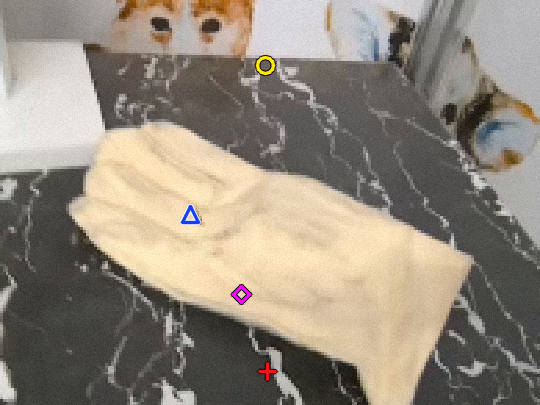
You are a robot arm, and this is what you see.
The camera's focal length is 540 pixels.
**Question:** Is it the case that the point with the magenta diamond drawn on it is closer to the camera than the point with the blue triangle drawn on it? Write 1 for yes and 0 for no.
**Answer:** 1

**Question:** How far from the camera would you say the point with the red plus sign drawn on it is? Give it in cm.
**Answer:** Roughly 27.0 cm

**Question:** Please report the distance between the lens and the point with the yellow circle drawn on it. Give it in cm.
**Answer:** Roughly 56.1 cm

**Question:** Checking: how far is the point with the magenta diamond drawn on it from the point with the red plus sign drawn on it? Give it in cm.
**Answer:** Roughly 4.5 cm

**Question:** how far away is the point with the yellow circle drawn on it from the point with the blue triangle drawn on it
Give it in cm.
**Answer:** Roughly 25.9 cm

